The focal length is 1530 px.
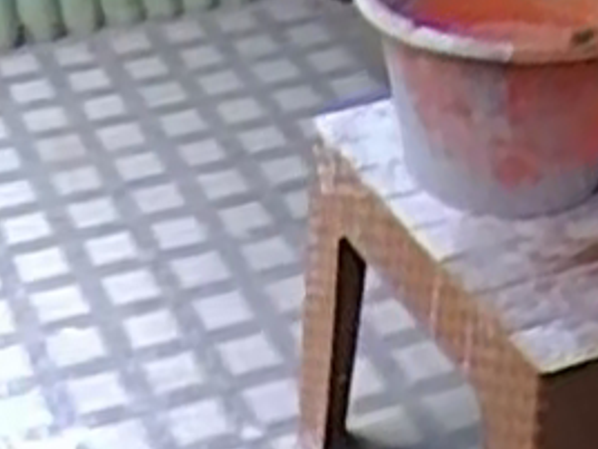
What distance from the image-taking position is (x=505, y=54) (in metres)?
1.240

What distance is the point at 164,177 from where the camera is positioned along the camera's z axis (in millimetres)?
2073

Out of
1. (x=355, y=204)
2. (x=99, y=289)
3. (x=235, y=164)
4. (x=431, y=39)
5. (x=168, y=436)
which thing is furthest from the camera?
(x=235, y=164)

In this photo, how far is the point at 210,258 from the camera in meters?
1.944

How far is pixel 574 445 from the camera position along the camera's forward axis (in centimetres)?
123.1

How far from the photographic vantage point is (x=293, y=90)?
7.650ft

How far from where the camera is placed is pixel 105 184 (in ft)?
6.732

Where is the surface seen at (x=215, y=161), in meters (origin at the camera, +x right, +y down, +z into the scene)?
(-0.116, -0.087, 2.125)

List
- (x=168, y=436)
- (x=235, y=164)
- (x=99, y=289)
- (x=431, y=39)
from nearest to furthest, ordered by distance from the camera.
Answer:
(x=431, y=39) < (x=168, y=436) < (x=99, y=289) < (x=235, y=164)

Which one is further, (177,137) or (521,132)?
(177,137)

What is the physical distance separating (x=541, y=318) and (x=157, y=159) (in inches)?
38.61

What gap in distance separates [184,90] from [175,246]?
33.2cm

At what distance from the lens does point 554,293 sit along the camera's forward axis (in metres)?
1.254

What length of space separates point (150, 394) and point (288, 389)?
0.160 m

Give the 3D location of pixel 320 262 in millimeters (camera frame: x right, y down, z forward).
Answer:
(20, 37, 1487)

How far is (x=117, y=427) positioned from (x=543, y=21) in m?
0.721

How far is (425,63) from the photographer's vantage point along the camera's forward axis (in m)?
1.246

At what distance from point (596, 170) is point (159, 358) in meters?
0.679

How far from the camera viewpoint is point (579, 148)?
51.43 inches

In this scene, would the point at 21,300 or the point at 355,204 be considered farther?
the point at 21,300

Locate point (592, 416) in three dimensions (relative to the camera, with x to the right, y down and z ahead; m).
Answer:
(0.233, 0.152, 1.226)

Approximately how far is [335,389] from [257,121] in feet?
2.109

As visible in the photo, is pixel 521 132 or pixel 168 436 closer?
pixel 521 132
